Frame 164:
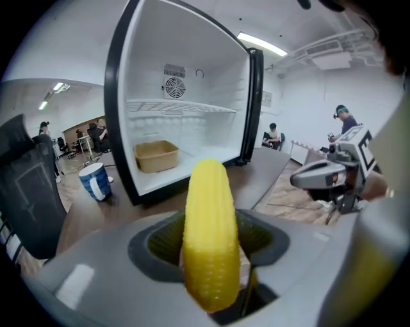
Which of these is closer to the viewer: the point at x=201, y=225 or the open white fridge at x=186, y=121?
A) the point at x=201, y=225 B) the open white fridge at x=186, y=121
A

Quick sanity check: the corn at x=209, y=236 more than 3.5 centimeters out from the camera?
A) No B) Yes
B

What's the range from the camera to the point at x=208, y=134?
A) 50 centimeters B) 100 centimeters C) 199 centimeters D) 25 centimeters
A

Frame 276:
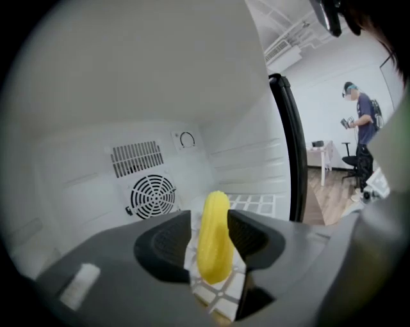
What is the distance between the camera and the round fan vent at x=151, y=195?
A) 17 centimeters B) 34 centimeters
A

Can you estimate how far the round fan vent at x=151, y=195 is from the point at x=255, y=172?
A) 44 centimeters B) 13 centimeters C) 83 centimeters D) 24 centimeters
D

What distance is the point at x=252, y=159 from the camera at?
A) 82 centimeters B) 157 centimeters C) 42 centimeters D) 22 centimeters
D

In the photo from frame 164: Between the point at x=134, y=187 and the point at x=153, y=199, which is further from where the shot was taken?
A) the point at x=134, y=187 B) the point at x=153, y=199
B

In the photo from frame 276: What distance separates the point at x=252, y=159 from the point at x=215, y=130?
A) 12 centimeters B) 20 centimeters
A

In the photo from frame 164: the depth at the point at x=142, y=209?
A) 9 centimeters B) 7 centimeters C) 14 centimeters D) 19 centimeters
D

